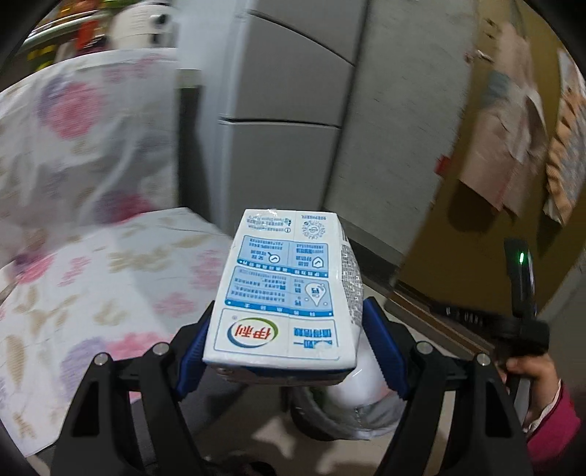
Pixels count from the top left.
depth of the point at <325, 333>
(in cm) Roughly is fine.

8

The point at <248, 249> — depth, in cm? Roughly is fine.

11

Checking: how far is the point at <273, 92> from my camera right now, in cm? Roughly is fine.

46

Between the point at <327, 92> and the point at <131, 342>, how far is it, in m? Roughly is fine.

0.79

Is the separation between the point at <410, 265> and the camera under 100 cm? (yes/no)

Yes.

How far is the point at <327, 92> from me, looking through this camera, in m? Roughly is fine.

0.61

